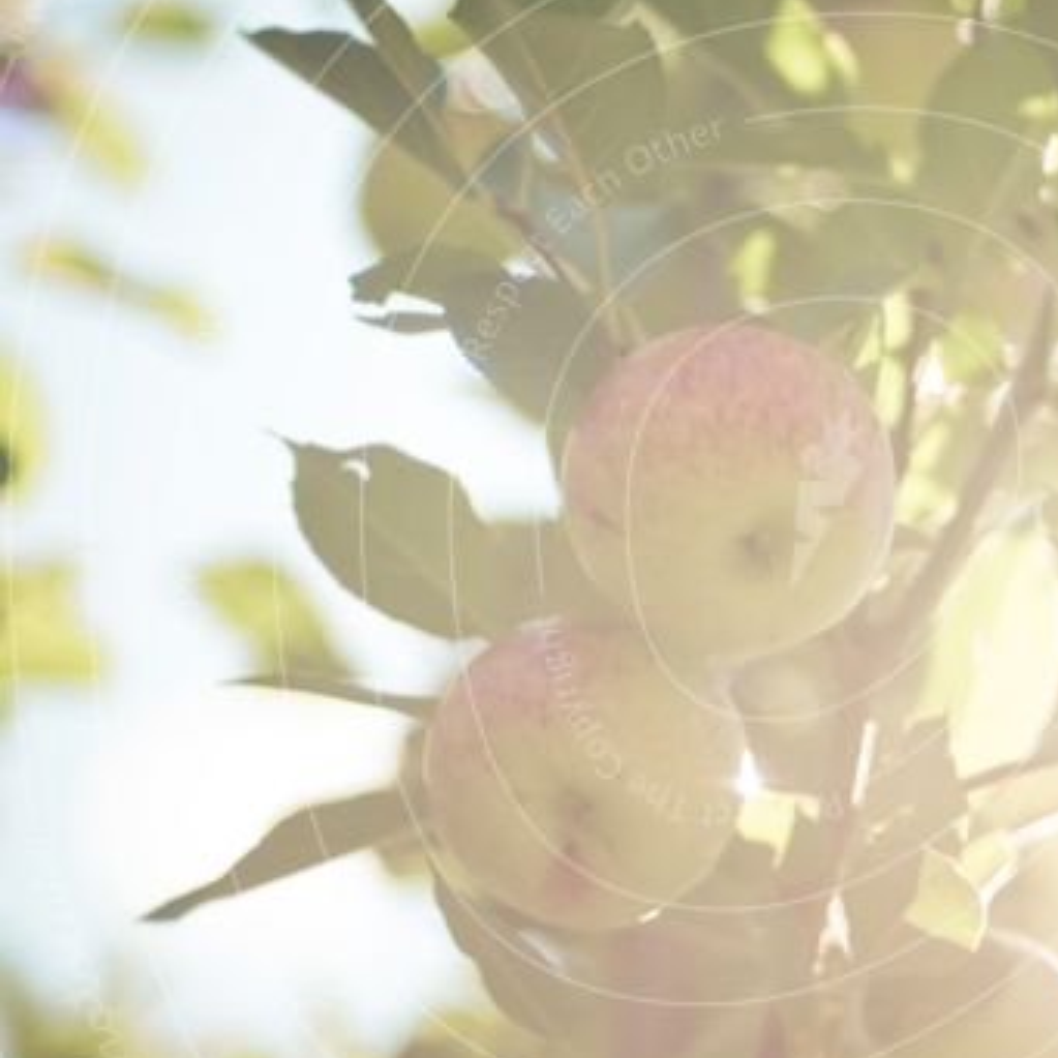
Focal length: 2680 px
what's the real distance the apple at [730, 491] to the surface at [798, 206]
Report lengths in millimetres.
Estimated: 70 millimetres.
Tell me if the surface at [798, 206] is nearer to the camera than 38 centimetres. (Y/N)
N
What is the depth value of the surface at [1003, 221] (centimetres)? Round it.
57 centimetres.
